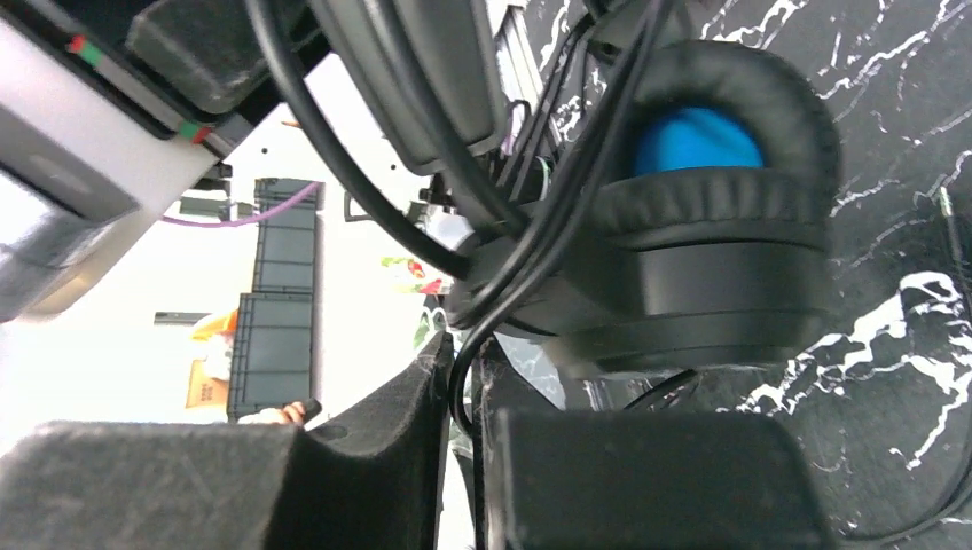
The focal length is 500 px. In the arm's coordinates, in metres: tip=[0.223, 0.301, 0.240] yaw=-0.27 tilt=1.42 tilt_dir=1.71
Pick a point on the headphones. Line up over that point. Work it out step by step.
Headphones: at (687, 287)
Where the gripper would land: (916, 360)
Gap right in the picture ≈ 0.051 m, ignoring height (the point only appears left of the landing spot because of the viewpoint)
Gap up in the picture ≈ 0.007 m
Picture right, in the arm's axes = (cos(yaw), sin(yaw)) = (cos(-0.27), sin(-0.27)) = (0.964, -0.267)
Picture up, in the arm's axes = (-sin(yaw), cos(yaw)) = (0.267, 0.964)
Move = gap right · picture right + gap up · picture up = 0.051 · (0.964, -0.267) + 0.007 · (0.267, 0.964) = (0.051, -0.007) m
Target = tip + move = (0.223, 0.301) + (0.051, -0.007) = (0.274, 0.294) m
Length of the move = √(0.051² + (-0.007)²) = 0.051 m
Lined up before the move (within 0.02 m)? 0.051 ≥ 0.02, so no
